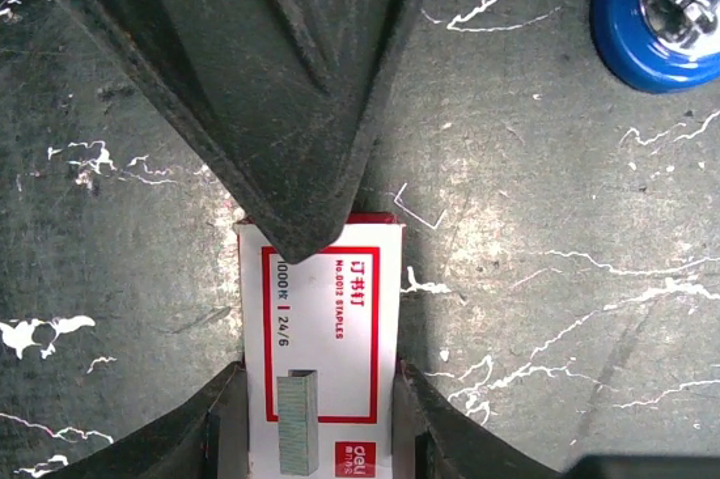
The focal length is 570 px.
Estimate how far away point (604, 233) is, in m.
0.14
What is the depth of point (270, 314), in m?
0.13
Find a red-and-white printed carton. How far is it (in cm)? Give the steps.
Position in the image: (320, 305)
Opposite edges: (245, 354), (394, 354)
Size in the image = 394 - 245 = 149 px
Real size: about 3.6 cm
Depth = focal length * real size / size in the image = 570 * 3.6 / 149 = 13.8 cm
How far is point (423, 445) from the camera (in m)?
0.09
